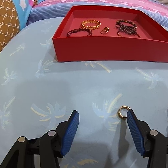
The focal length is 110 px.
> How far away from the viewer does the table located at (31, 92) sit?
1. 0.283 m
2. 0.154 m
2
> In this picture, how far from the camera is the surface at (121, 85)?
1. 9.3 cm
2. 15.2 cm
2
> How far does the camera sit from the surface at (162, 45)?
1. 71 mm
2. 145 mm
2
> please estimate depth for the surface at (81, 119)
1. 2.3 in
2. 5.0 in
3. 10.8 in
2
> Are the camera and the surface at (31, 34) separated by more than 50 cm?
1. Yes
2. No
2
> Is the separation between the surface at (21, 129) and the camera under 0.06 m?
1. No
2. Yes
1
